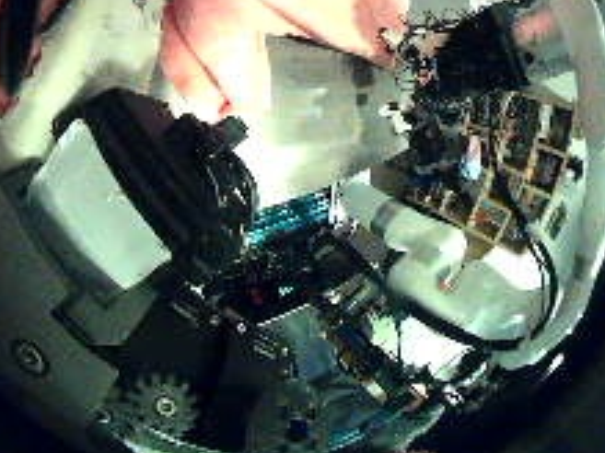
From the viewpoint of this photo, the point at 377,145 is 410 millimeters away.
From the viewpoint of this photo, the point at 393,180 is 2056 millimeters away.
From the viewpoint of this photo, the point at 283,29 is 175 millimeters away.
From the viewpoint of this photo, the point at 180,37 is 122 millimeters away.
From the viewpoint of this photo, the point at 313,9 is 168 millimeters away.
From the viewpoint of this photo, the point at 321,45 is 218 millimeters away.
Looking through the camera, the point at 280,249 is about 577 millimeters away.
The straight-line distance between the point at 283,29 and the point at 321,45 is 70 millimeters.
